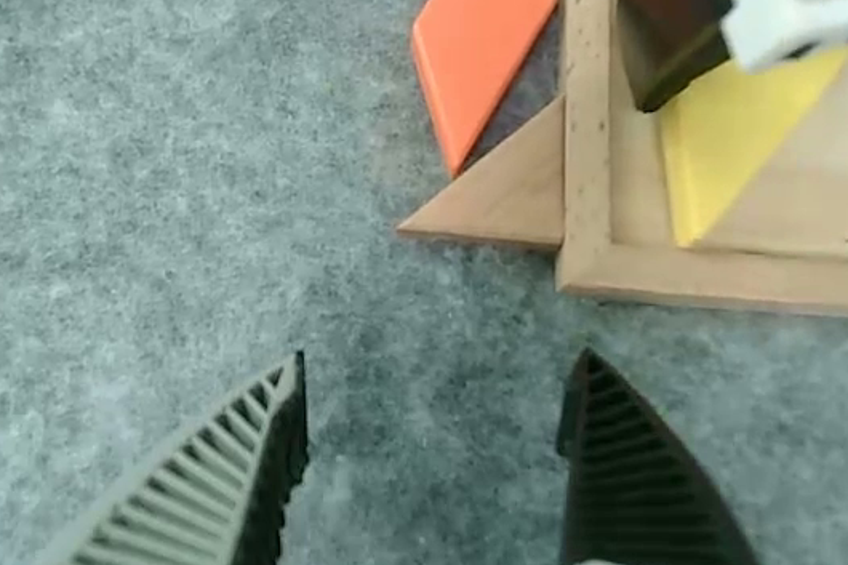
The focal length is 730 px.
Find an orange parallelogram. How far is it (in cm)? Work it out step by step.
Pixel: (485, 24)
Edges: (426, 0), (527, 59)
Span in pixels = sqrt((527 - 426)^2 + (59 - 0)^2) = 117 px
Physical span ≈ 2.4 cm
Depth = focal length * physical span / span in pixels = 730 * 2.4 / 117 = 15.0 cm
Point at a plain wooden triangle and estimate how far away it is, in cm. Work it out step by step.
Pixel: (501, 197)
Edges: (477, 160), (549, 250)
Span in pixels = sqrt((549 - 477)^2 + (250 - 160)^2) = 115 px
Physical span ≈ 2.2 cm
Depth = focal length * physical span / span in pixels = 730 * 2.2 / 115 = 14.0 cm
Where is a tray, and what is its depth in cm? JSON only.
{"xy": [586, 136], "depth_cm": 14.2}
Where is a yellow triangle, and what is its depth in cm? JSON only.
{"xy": [740, 130], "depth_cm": 12.3}
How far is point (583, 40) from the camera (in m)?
0.15
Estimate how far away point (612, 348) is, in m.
0.14
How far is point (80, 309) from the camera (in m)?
0.14
